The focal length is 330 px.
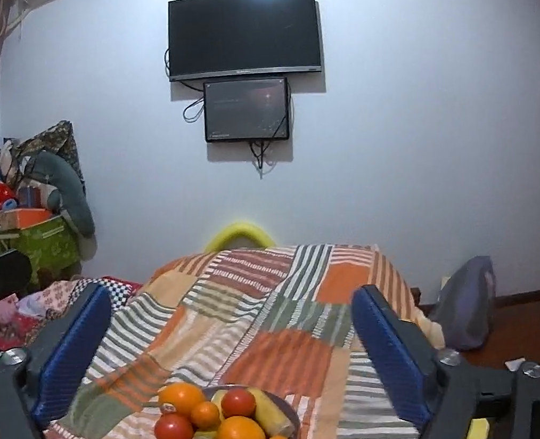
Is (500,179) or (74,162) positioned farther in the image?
(74,162)

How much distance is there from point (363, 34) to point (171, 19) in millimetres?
936

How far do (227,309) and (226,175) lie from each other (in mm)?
958

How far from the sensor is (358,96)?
1.428 meters

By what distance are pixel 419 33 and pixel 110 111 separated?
1656 millimetres

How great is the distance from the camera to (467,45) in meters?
1.298

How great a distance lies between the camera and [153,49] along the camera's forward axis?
1445mm

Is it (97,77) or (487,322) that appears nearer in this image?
(487,322)

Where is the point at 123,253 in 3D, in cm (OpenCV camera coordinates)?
(-82.5, 20.3, 172.9)

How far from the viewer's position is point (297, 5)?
128.4cm

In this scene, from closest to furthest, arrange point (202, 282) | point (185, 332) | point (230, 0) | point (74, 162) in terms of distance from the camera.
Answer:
point (185, 332) → point (202, 282) → point (230, 0) → point (74, 162)

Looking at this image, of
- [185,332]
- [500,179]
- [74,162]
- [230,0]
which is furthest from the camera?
[74,162]

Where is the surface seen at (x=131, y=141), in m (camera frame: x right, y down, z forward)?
(-0.714, -0.405, 1.571)

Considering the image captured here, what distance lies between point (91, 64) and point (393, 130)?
1628 mm

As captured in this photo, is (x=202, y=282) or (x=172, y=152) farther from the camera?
(x=172, y=152)

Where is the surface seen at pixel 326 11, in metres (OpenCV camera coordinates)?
(0.301, -0.982, 1.339)

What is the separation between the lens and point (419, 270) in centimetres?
160.5

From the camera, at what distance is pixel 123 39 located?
143.9 centimetres

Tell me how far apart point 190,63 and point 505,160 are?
1701mm

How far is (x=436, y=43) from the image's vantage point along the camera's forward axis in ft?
4.327

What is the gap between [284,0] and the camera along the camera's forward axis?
4.206ft

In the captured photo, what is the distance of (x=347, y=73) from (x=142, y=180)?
1.162 meters

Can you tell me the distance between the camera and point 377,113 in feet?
4.727
